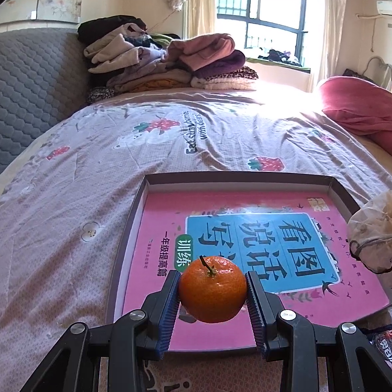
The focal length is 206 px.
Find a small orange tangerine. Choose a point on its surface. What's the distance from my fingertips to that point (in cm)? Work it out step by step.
Where the fingertips would meet: pixel (214, 276), depth: about 13.1 cm
Small orange tangerine: pixel (212, 289), depth: about 9.8 cm
Forward = object depth - fingertip depth = 9.8 - 13.1 = -3.3 cm
Right of the fingertips: about -0.1 cm
Down from the fingertips: about -0.2 cm
Distance = sqrt(forward^2 + right^2 + down^2) = sqrt((-3.3)^2 + (-0.1)^2 + (-0.2)^2) = 3.3 cm
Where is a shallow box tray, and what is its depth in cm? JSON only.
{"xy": [132, 214], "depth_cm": 22.3}
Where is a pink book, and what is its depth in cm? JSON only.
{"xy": [146, 277], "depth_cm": 19.3}
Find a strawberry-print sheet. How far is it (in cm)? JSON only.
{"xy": [52, 211], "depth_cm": 24.5}
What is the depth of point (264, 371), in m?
0.133
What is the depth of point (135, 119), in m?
0.497
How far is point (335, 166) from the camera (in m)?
0.387
